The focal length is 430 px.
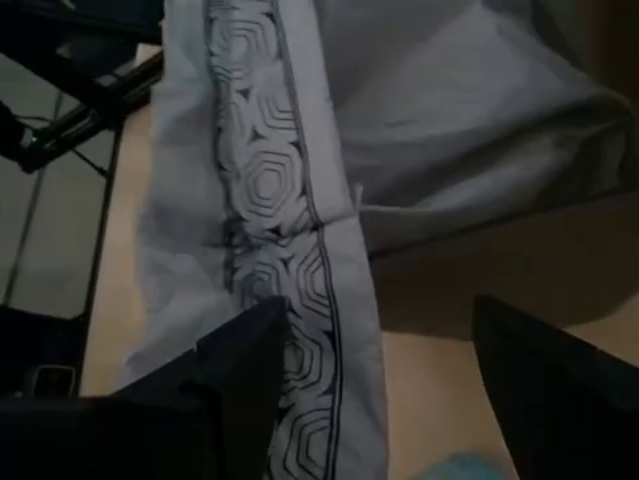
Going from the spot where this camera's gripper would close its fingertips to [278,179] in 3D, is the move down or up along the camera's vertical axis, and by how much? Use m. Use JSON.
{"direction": "up", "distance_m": 0.035}

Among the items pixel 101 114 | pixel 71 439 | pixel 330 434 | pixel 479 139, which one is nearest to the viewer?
pixel 71 439

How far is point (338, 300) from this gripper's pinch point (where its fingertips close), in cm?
1.5

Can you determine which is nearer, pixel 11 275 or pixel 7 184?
pixel 11 275

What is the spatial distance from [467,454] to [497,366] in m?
0.242

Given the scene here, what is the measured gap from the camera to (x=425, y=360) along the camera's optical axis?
0.327 m

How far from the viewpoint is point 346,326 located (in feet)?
0.320

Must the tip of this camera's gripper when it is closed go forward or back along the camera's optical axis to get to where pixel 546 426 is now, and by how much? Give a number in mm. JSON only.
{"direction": "back", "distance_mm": 36}

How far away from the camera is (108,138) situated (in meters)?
0.729

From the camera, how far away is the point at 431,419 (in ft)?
1.018

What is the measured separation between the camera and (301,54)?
11.2 centimetres

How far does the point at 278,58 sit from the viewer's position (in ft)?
0.378

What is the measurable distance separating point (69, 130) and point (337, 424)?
2.766 feet

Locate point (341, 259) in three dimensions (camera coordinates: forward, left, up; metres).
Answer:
(0.099, -0.005, -0.004)

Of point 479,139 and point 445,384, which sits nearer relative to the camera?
point 479,139

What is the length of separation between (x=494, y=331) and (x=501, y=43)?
0.110 metres

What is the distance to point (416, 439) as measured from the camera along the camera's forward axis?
1.020 feet

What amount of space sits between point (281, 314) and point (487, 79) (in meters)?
0.111

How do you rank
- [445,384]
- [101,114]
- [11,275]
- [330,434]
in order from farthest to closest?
[11,275]
[101,114]
[445,384]
[330,434]

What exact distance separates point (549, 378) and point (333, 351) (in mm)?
45

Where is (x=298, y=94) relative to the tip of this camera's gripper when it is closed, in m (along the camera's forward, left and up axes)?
(0.002, 0.020, 0.056)

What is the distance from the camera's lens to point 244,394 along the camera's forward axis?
0.075m

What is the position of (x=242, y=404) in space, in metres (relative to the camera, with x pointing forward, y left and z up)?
(0.075, 0.013, -0.028)

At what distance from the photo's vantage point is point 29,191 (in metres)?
2.442

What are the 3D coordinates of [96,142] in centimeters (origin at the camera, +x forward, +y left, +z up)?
(74.2, 37.7, 16.6)

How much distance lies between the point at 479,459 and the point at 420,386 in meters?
0.063

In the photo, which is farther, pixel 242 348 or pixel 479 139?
pixel 479 139
